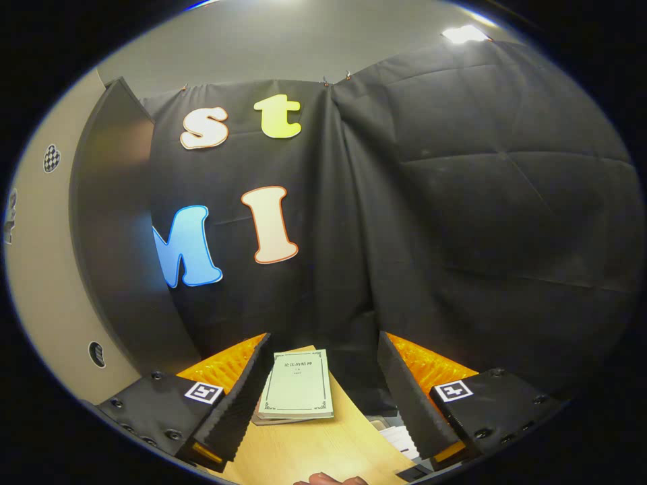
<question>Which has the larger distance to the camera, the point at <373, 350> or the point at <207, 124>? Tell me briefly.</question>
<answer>The point at <373, 350> sits farther back.</answer>
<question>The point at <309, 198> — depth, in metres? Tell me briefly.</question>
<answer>0.791 metres.</answer>
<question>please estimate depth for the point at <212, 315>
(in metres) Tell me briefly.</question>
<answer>Around 0.654 metres.</answer>
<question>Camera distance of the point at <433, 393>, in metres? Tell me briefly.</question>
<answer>About 0.063 metres from the camera.</answer>
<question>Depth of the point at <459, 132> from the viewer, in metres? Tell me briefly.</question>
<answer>Close to 0.423 metres.</answer>
